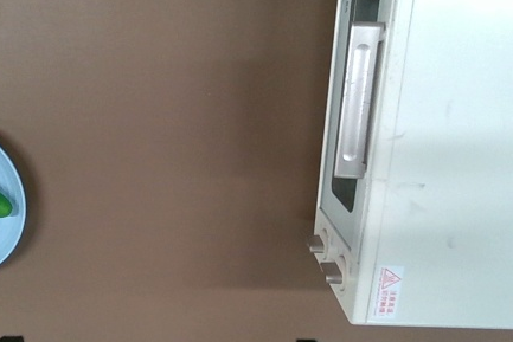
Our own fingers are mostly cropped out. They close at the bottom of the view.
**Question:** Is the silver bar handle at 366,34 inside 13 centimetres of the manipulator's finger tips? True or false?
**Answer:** False.

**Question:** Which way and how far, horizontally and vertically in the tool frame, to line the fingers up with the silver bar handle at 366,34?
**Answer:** 14.8 centimetres right, 14.6 centimetres up.

